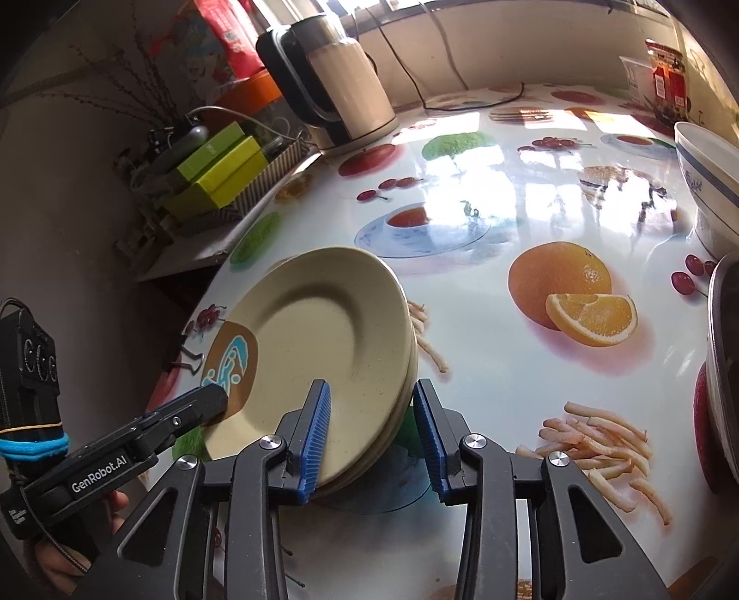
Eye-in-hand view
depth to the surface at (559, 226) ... 0.152 m
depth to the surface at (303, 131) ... 0.561 m
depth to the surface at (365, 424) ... 0.105 m
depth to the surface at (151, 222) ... 0.635 m
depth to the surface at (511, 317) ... 0.136 m
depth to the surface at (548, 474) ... 0.058 m
